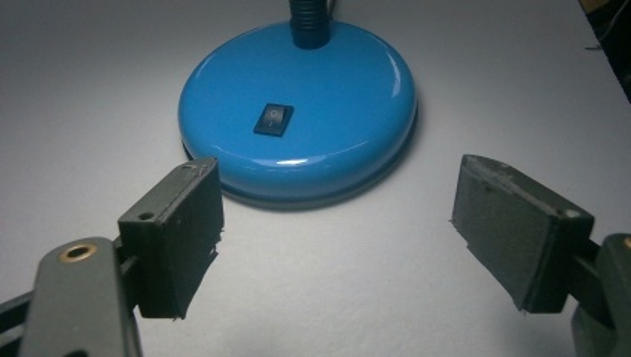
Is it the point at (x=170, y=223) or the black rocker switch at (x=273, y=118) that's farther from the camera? The black rocker switch at (x=273, y=118)
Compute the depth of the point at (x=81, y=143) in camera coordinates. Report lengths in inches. 8.1 in
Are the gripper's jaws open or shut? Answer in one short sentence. The jaws are open.
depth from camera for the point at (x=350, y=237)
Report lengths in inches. 6.2 in
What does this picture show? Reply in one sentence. A glossy blue round base with a black rocker switch and a dark stem, like that of a desk lamp, stands on a pale surface beyond two dark gripper jaws.
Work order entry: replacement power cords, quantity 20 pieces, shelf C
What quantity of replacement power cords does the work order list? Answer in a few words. 20 pieces
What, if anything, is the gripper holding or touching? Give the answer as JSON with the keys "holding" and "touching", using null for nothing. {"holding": null, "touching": null}
